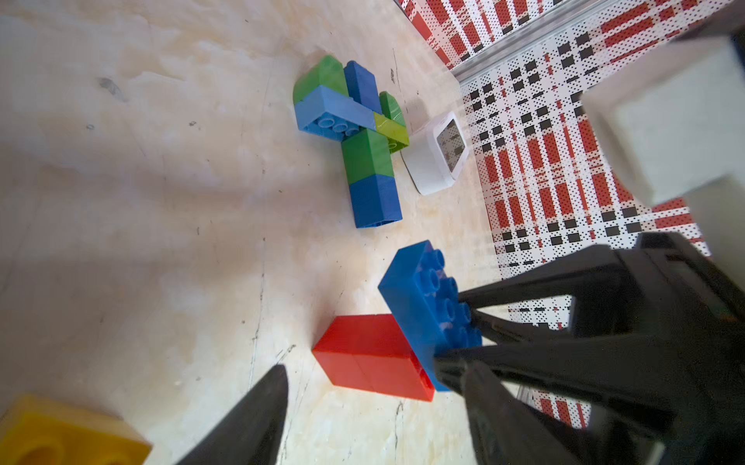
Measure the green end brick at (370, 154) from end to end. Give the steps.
True size: about 4.2 cm
Opposite edges: (343, 159), (388, 151)
Size in the image = sqrt((388 - 343)^2 + (159 - 151)^2) = 46 px
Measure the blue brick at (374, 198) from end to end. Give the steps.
True size: about 4.1 cm
Opposite edges: (370, 176), (379, 225)
Size in the image = sqrt((379 - 370)^2 + (225 - 176)^2) = 50 px
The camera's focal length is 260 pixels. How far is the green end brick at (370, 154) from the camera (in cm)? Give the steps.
Depth = focal length * true size / size in the image = 260 * 4.2 / 46 = 23.7 cm
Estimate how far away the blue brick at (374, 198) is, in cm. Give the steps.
Depth = focal length * true size / size in the image = 260 * 4.1 / 50 = 21.3 cm
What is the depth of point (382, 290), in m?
0.12
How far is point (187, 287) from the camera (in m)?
0.13
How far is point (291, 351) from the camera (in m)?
0.17
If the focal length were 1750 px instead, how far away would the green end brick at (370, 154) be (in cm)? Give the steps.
Depth = focal length * true size / size in the image = 1750 * 4.2 / 46 = 159.8 cm
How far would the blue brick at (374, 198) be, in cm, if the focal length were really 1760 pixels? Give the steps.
Depth = focal length * true size / size in the image = 1760 * 4.1 / 50 = 144.3 cm
